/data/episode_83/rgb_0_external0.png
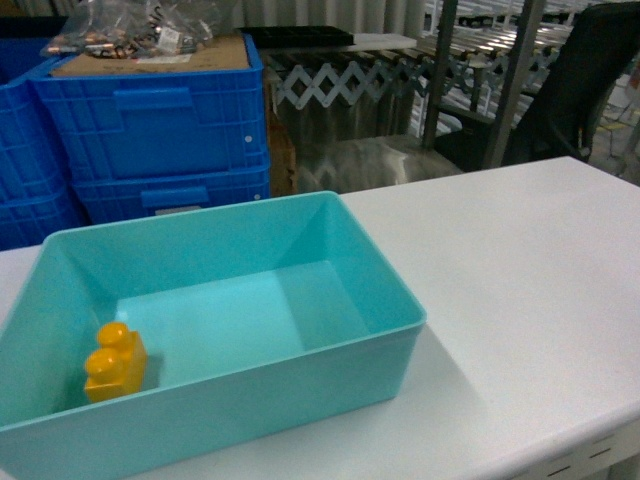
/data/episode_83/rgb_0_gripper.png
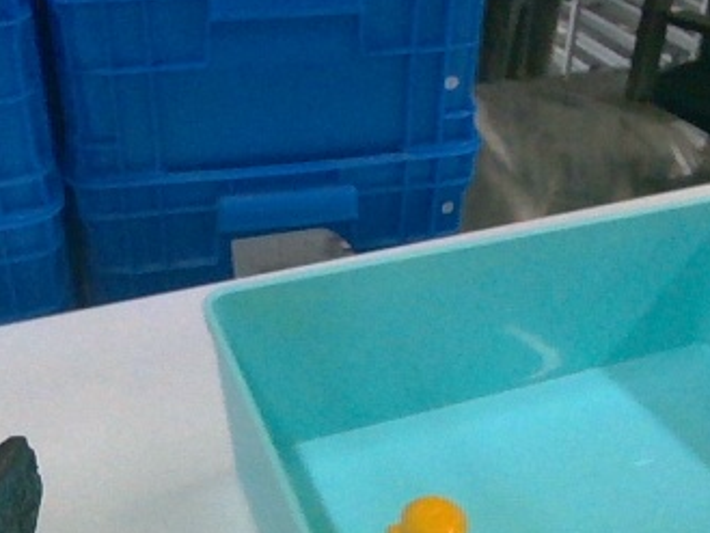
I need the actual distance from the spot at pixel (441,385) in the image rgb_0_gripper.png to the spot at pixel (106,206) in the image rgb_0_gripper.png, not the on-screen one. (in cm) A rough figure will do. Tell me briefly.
Just about 28 cm.

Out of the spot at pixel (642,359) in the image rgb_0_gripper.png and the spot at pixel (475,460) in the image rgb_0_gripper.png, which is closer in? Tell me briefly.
The spot at pixel (475,460) in the image rgb_0_gripper.png is in front.

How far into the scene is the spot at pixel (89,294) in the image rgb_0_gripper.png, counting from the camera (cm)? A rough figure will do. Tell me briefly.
Roughly 67 cm from the viewpoint.

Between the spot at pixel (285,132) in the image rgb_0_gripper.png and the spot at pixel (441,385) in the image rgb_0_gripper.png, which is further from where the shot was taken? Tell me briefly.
The spot at pixel (285,132) in the image rgb_0_gripper.png sits farther back.

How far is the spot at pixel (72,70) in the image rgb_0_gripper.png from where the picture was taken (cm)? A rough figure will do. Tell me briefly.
Maybe 57 cm.

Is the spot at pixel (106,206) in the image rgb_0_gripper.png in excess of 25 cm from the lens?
yes

